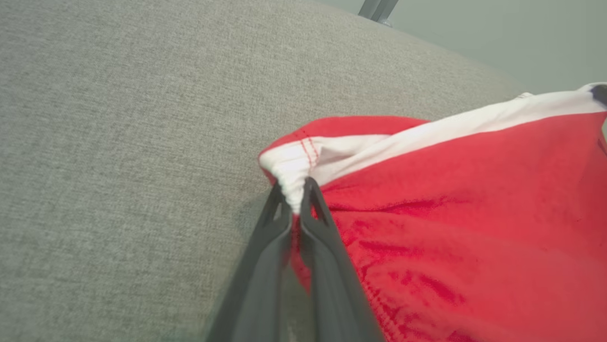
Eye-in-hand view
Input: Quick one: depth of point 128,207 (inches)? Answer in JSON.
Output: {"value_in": 4}
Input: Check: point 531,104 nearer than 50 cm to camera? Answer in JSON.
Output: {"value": true}
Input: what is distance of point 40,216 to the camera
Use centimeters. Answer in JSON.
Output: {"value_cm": 10}
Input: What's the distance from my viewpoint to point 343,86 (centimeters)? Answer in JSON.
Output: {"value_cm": 20}
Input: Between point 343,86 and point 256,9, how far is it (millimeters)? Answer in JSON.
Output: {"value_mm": 101}
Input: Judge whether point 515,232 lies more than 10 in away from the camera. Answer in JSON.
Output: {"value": false}
